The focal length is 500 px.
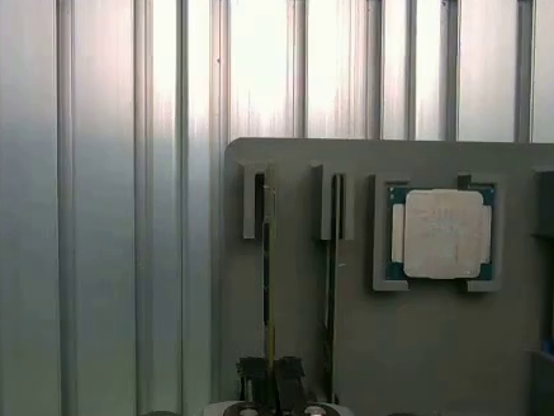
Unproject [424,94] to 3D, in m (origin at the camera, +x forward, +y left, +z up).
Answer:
(0.269, -0.076, 0.059)

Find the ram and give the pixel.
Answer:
(266,282)

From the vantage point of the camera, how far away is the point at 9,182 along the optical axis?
0.807 feet

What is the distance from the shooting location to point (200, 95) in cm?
25.7

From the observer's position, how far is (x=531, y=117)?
27.5cm

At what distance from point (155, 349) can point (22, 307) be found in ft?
0.238

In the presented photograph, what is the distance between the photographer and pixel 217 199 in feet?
0.844

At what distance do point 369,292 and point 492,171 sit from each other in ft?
0.290

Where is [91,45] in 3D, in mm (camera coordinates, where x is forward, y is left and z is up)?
(251, 95, 84)

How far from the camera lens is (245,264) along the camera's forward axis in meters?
0.253

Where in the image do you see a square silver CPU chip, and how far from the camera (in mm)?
(444, 235), 249 mm

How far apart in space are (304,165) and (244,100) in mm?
46

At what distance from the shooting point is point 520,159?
0.268 metres

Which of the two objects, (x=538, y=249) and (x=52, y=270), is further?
(x=538, y=249)

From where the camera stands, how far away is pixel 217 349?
256 millimetres

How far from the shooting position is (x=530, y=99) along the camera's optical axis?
0.276 metres

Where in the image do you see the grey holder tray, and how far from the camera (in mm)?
(412,344), 260 mm

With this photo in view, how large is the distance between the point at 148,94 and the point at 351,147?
107 millimetres

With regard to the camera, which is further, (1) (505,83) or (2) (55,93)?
(1) (505,83)

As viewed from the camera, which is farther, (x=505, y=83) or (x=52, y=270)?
(x=505, y=83)
